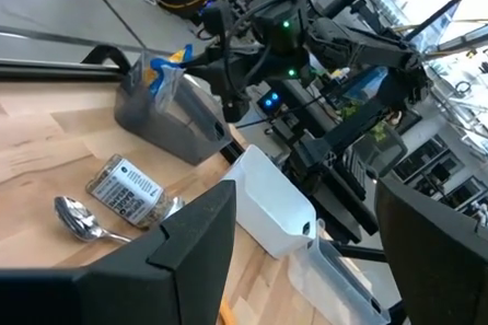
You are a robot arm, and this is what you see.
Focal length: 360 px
How far does the barcode label at (127, 192) sit from the gripper fingertips?
(A) 36.1 centimetres
(B) 74.7 centimetres
A
